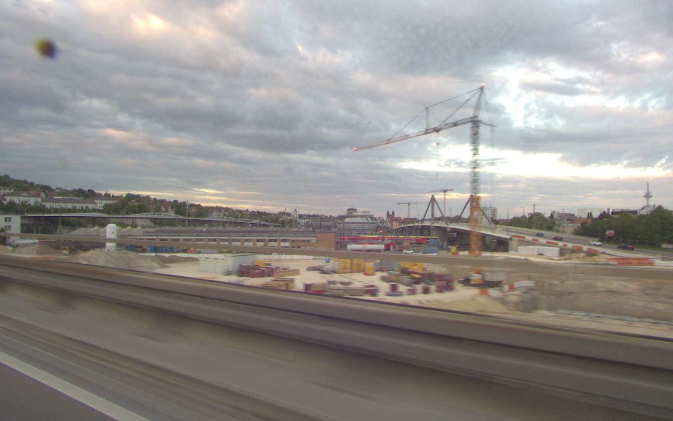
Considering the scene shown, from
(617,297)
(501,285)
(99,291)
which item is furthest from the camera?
(501,285)

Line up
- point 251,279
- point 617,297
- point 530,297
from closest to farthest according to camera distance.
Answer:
point 530,297, point 251,279, point 617,297

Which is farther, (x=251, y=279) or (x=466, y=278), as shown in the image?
(x=466, y=278)

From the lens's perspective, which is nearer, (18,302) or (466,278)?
(18,302)

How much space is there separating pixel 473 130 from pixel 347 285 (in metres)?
38.4

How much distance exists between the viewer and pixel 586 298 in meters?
69.7

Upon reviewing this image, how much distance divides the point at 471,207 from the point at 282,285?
132 ft

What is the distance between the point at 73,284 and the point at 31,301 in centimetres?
140

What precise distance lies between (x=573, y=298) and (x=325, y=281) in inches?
1811

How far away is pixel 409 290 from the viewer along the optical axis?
50.0m

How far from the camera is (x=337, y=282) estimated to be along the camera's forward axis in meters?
58.4

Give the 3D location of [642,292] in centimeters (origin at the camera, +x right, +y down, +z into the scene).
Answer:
(5255, 1354, 6683)

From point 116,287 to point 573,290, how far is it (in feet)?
271

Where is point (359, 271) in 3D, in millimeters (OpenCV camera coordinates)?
(4176, 10343, 70545)

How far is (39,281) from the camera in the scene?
19.9 ft

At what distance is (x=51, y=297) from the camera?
628cm

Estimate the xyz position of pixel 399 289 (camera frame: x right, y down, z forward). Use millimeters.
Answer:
(8465, 10159, 53349)

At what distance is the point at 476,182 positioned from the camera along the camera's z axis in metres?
73.4

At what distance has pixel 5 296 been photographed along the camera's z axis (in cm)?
663

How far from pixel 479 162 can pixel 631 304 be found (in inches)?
1339

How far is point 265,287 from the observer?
51226mm

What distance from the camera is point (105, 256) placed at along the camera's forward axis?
261 ft

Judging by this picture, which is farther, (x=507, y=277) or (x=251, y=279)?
(x=507, y=277)
